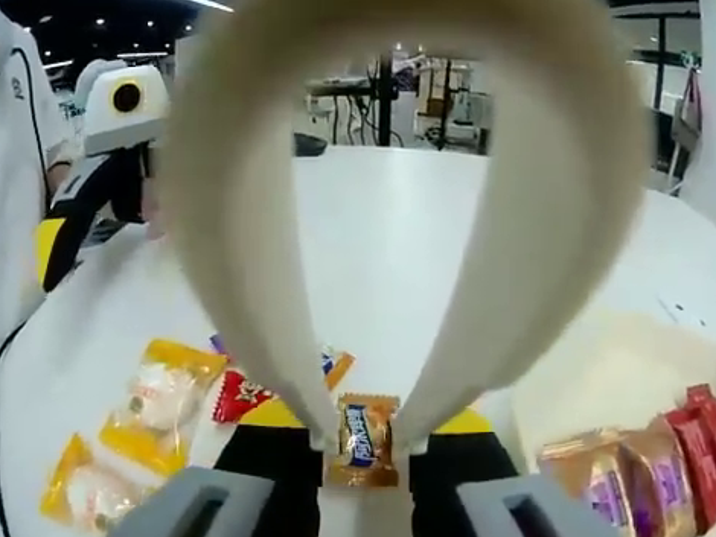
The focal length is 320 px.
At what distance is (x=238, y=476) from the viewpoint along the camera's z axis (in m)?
0.06

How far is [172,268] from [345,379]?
6.76 inches

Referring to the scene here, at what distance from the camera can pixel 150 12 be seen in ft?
9.70

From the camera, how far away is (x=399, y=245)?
27.1 centimetres

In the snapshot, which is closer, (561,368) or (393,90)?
(561,368)

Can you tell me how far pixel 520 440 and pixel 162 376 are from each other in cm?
17.2

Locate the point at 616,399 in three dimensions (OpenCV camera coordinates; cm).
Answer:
(14.1, 7.5, 12.3)

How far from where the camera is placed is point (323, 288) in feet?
0.72

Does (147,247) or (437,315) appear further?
(147,247)

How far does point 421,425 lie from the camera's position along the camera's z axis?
0.238ft

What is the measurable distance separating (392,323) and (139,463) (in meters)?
0.16

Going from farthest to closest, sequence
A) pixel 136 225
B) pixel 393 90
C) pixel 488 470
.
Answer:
pixel 393 90
pixel 136 225
pixel 488 470

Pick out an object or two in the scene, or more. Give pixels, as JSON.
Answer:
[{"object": "small orange-wrapped candy", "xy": [366, 438]}]

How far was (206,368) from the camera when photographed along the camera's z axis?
0.466 ft

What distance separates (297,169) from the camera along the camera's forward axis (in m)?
0.45

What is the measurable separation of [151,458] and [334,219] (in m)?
0.26

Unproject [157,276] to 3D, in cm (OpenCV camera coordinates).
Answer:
(-16.0, 0.8, 22.2)

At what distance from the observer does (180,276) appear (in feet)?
0.74
